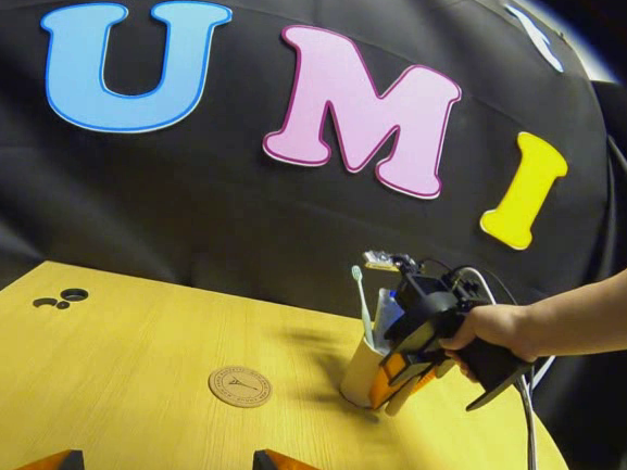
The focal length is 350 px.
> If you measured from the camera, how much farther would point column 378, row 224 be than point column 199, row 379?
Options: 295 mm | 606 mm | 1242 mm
295 mm
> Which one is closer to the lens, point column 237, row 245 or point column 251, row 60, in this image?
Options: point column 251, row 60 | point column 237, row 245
point column 251, row 60
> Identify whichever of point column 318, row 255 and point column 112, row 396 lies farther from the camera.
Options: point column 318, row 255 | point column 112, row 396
point column 318, row 255
